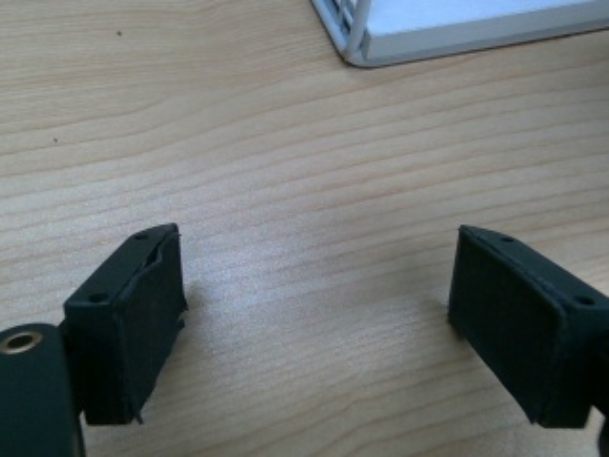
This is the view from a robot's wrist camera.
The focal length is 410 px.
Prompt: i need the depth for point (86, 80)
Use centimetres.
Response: 14

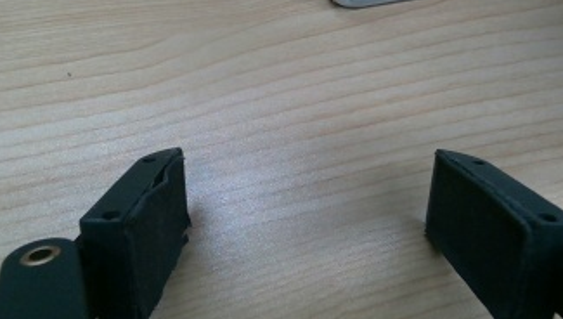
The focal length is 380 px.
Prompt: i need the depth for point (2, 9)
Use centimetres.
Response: 15

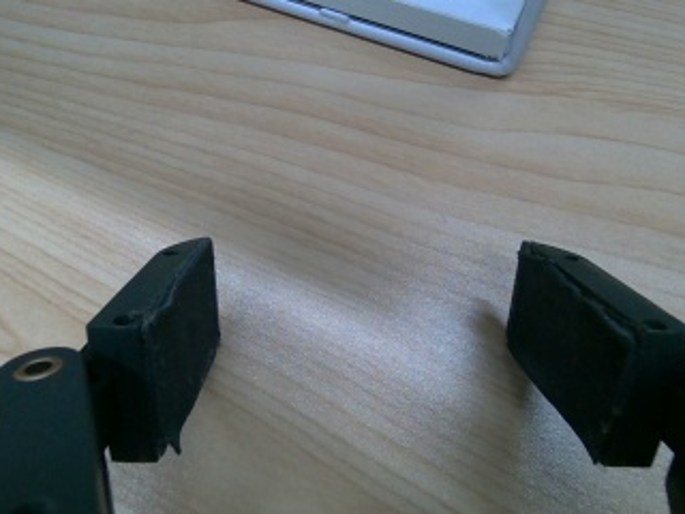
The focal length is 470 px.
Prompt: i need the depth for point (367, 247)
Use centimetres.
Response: 12

